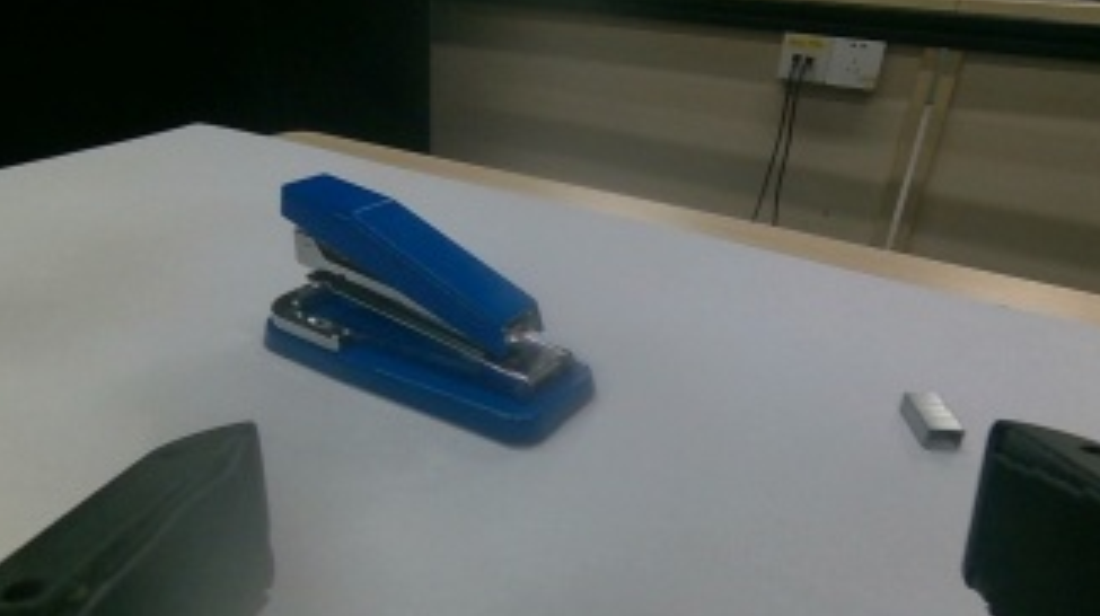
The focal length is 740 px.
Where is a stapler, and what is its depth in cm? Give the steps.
Pixel: (411, 323)
Opposite edges: (395, 397), (456, 243)
Size in the image = √((456 − 395)² + (397 − 243)²) = 166 px
True size ≈ 5.9 cm
Distance = focal length × true size / size in the image = 740 × 5.9 / 166 = 26.3 cm
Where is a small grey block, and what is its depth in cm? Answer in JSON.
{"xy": [932, 424], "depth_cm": 25.0}
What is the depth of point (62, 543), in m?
0.06
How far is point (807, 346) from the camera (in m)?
0.31
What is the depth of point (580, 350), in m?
0.30
